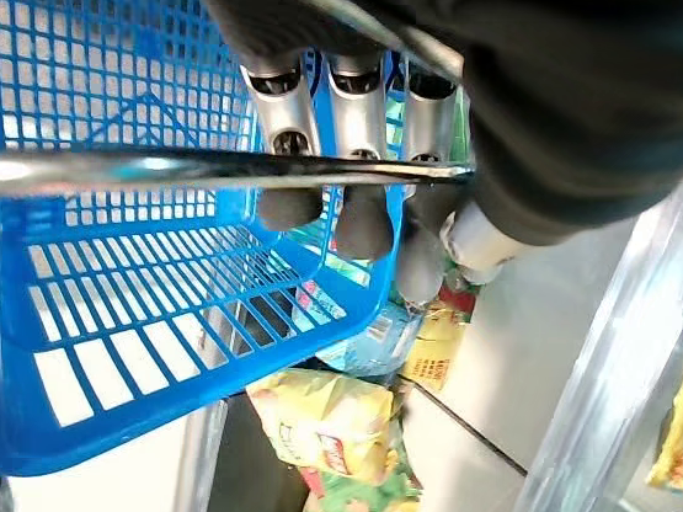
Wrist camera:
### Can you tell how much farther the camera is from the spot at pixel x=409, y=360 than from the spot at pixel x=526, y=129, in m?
Depth difference is 0.614 meters.

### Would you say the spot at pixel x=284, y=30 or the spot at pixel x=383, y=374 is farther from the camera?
The spot at pixel x=383, y=374 lies farther out.

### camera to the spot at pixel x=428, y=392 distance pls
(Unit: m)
I'd say 0.697 meters.

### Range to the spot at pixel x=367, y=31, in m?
About 0.075 meters.

